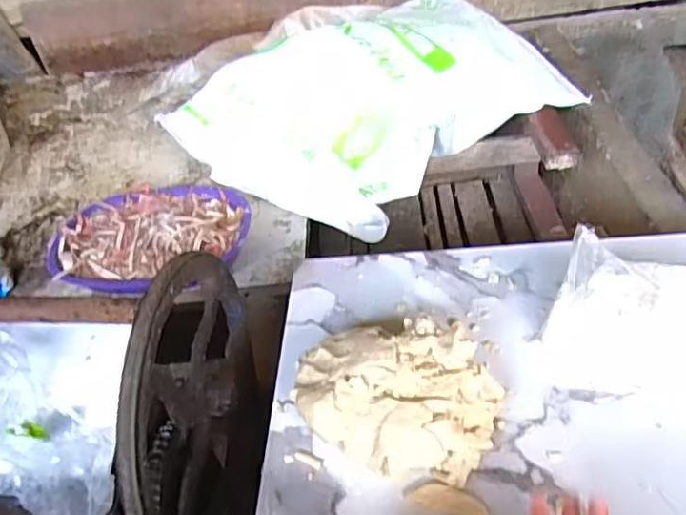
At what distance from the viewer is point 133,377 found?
1.329 feet

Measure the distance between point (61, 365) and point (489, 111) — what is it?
2.612 ft

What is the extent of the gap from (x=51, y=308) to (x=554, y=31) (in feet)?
4.186

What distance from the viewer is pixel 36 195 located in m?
1.143

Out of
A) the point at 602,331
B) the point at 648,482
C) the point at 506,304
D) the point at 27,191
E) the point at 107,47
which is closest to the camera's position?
the point at 648,482

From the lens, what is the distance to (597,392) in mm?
476

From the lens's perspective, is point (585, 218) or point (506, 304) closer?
point (506, 304)

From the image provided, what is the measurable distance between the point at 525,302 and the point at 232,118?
0.660 m

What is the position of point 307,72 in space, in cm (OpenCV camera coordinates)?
(-6.1, -31.8, 99.4)

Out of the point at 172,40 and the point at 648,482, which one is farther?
the point at 172,40

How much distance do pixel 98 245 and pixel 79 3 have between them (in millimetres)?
818

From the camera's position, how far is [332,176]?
1002 millimetres

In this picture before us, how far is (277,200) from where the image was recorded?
40.02 inches

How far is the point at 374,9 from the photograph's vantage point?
4.655ft

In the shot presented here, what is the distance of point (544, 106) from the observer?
103.2cm

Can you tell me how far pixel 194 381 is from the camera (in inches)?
20.31

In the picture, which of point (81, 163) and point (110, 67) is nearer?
point (81, 163)

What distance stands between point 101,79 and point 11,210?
48.0cm

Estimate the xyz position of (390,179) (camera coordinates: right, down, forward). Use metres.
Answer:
(0.080, -0.131, 0.978)

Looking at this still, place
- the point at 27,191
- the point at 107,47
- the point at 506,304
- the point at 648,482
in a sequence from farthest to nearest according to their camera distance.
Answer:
the point at 107,47 > the point at 27,191 > the point at 506,304 > the point at 648,482

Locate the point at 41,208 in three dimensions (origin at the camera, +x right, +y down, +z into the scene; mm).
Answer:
(-563, -93, 1115)

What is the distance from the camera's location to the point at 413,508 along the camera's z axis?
43.4 centimetres

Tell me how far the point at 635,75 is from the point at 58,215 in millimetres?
1455
